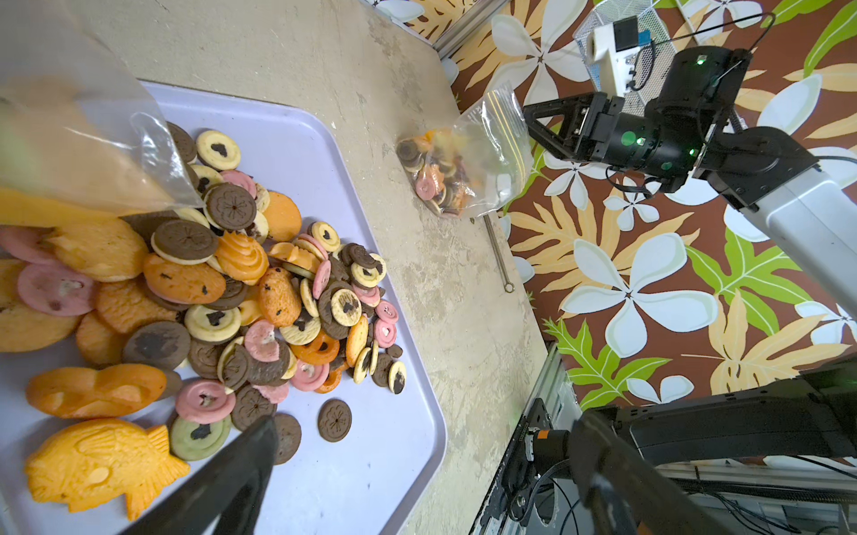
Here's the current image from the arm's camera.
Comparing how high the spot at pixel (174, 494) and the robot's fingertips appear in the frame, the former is lower.
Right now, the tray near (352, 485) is 209 millimetres from the gripper tips.
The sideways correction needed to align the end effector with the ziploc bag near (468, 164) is 62 millimetres right.
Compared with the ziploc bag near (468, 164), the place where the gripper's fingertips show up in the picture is lower.
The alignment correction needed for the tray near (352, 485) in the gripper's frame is 62 millimetres left and 181 millimetres down.
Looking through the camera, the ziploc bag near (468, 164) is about 439 millimetres away.
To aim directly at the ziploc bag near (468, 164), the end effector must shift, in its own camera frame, up.
